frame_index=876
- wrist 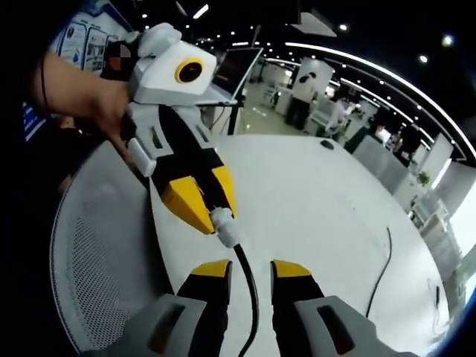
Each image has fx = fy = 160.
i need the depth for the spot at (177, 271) about 0.23 m
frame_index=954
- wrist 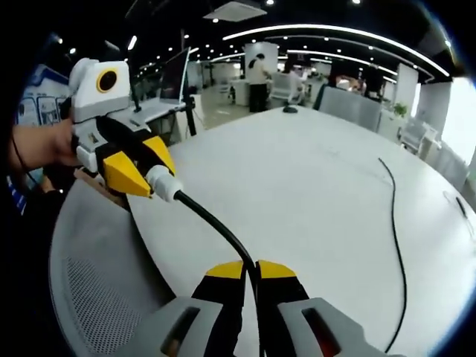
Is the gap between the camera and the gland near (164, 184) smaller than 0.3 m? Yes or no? yes
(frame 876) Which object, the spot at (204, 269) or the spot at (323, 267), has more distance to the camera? the spot at (323, 267)
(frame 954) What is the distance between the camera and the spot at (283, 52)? about 3.96 m
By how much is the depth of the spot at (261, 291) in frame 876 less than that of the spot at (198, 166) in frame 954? 0.21 m
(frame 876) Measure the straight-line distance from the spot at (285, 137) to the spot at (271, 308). about 0.76 m
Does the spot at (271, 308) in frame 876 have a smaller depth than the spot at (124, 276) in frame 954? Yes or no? no
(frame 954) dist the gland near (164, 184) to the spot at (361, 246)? about 0.33 m
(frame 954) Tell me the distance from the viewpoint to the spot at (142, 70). about 3.14 m
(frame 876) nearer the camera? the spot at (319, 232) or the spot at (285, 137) the spot at (319, 232)
